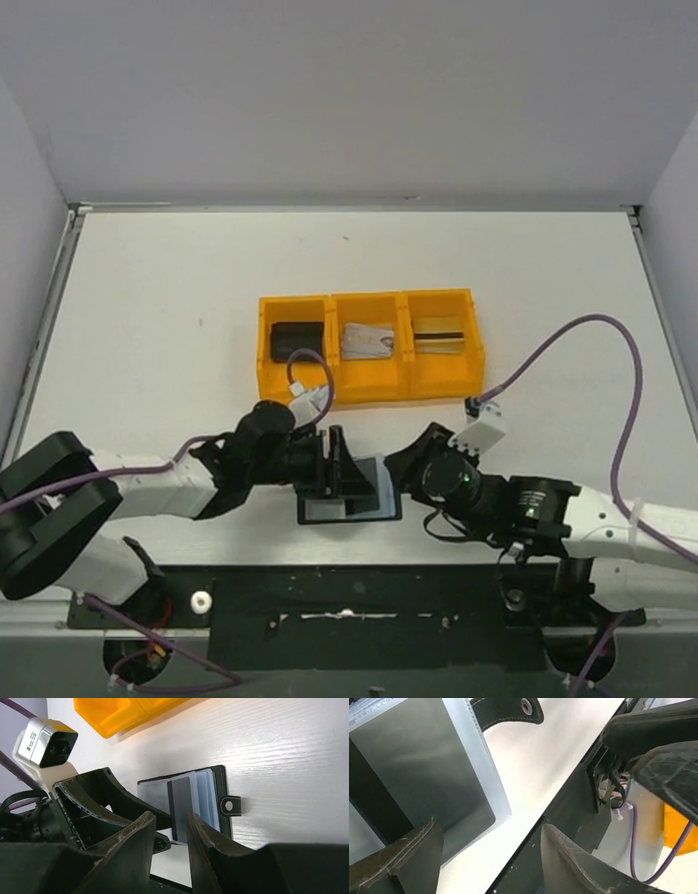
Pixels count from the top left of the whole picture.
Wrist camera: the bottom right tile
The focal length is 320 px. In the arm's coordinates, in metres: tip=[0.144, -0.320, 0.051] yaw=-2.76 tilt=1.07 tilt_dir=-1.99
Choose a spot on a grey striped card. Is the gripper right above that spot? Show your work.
Grey striped card: pixel (412, 767)
Where the gripper would land: (446, 816)
Offset right in the image ≈ -0.020 m
Offset up in the image ≈ 0.028 m
Image right, in the arm's axes = (cos(yaw), sin(yaw)) = (cos(-2.76), sin(-2.76)) = (-0.928, -0.372)
Image up, in the arm's axes = (-sin(yaw), cos(yaw)) = (0.372, -0.928)
Move = offset right × image right + offset up × image up = -0.020 × (-0.928, -0.372) + 0.028 × (0.372, -0.928) = (0.029, -0.019) m
Goal = tip + move = (0.144, -0.320) + (0.029, -0.019) = (0.173, -0.339) m
Distance to move = √(0.029² + (-0.019)²) = 0.035 m
Lined up (within 0.02 m)? 0.035 ≥ 0.02, so no
